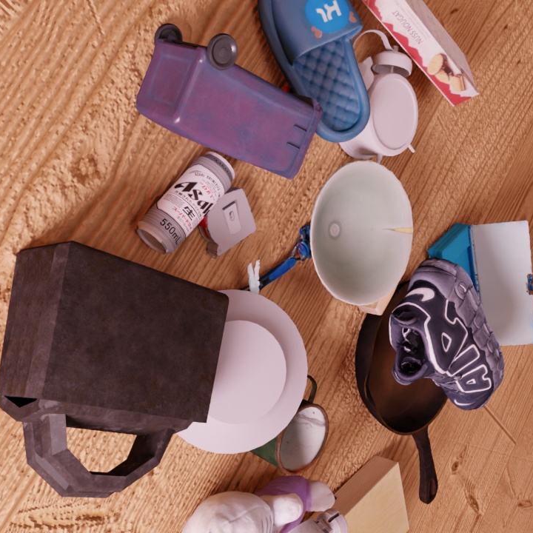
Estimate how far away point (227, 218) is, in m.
0.705
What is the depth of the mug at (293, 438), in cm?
79.9
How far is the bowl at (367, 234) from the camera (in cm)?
82.2
